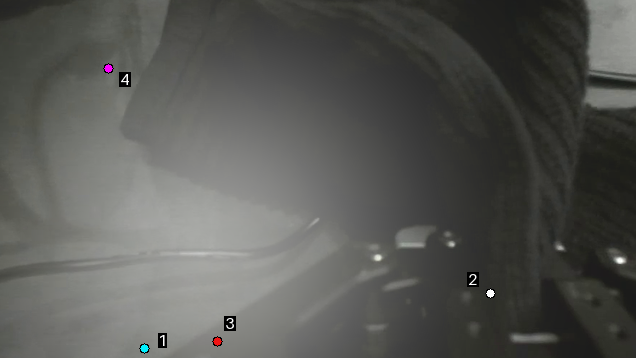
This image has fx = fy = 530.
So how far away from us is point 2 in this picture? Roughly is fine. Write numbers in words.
ten centimetres

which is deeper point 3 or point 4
point 4

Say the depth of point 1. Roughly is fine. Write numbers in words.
twenty-four centimetres

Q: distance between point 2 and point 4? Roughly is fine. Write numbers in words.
twenty-one centimetres

